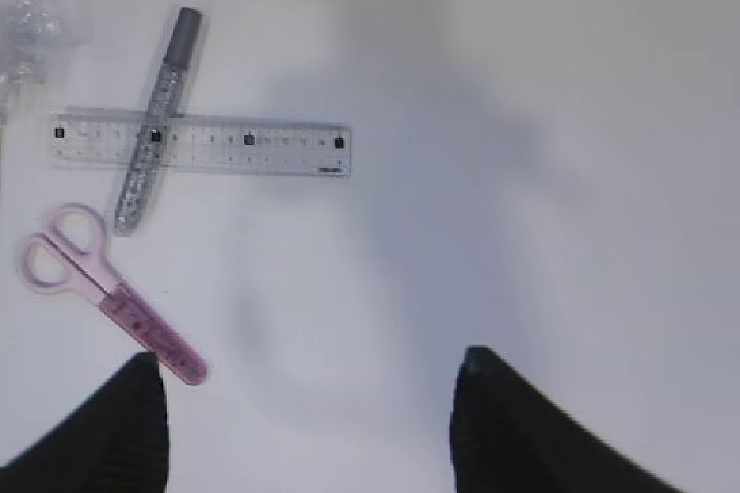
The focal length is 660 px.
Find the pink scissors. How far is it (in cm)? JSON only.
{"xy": [114, 293], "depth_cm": 36.8}
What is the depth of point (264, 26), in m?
0.376
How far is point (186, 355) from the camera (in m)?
0.366
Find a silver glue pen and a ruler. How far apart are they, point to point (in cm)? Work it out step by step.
Silver glue pen: pixel (155, 119), depth ≈ 36.4 cm
Ruler: pixel (203, 145), depth ≈ 36.3 cm
Difference in the image plane ≈ 3.0 cm
Depth difference = 36.4 - 36.3 = 0.1 cm
Distance = √(difference in the image plane² + depth difference²) = √(3.0² + 0.1²) = 3.0 cm
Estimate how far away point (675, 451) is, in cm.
35.6
